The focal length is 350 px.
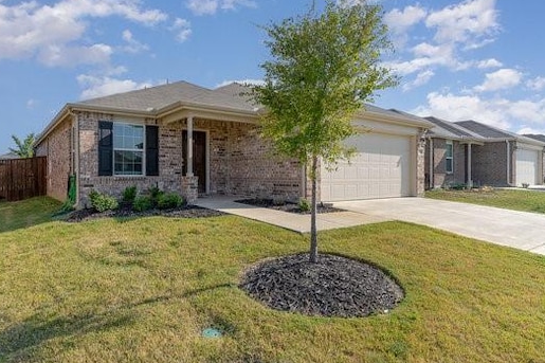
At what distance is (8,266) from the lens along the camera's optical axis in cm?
551

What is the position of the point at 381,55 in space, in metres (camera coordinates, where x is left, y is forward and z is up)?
(-1.49, 4.88, 1.74)

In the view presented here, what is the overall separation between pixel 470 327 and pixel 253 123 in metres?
9.03

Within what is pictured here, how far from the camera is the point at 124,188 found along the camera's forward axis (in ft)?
35.2

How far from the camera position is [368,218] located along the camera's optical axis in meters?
8.94

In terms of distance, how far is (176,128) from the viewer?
11799mm

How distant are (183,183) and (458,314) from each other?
819 centimetres

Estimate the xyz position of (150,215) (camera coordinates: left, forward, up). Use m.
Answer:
(3.09, 8.83, -0.85)

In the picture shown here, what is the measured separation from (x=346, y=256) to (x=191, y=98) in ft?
24.1

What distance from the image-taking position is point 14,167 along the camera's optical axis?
15.0 metres

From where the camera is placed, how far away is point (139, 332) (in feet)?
11.4

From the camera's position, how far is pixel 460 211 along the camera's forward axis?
10988mm

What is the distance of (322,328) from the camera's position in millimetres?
3612

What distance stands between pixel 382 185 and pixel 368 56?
8970 mm

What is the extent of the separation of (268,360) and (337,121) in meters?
3.04

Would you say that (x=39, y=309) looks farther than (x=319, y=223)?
No

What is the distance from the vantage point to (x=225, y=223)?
7.78m

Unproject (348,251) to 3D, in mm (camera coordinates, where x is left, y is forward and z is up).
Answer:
(-1291, 6175, -1188)

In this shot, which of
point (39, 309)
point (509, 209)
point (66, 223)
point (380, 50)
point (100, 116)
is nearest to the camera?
point (39, 309)

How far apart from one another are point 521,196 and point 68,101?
58.2 ft

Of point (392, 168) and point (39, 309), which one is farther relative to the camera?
point (392, 168)

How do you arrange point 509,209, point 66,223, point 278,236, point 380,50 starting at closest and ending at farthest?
point 380,50
point 278,236
point 66,223
point 509,209
